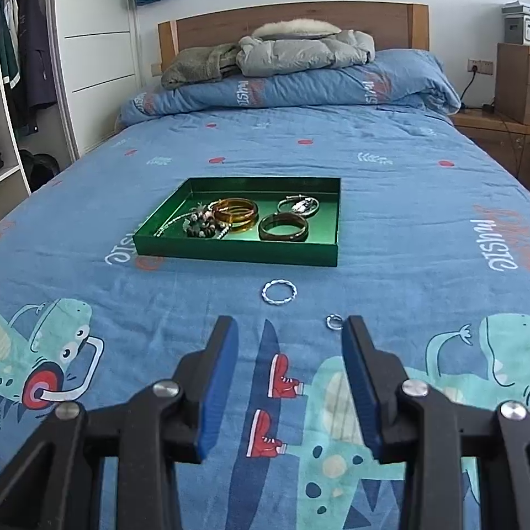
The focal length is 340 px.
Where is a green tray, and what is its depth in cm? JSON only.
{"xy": [239, 253], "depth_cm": 45.0}
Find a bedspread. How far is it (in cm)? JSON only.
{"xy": [405, 216], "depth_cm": 54.2}
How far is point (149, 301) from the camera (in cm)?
39.9
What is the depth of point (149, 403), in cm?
7.0
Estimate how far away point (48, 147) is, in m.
1.445
